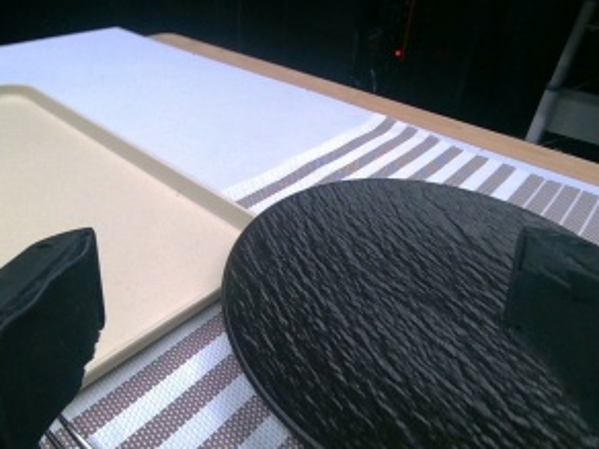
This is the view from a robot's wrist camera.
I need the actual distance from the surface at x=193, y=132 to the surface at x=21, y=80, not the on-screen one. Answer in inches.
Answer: 9.7 inches
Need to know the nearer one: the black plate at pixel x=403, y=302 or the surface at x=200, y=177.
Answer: The black plate at pixel x=403, y=302
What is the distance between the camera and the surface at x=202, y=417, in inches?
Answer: 7.0 inches
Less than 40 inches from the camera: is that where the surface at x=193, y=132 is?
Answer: Yes
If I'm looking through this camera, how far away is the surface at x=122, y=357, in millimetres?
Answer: 189 millimetres
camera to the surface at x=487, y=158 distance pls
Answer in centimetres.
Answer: 39.4 centimetres
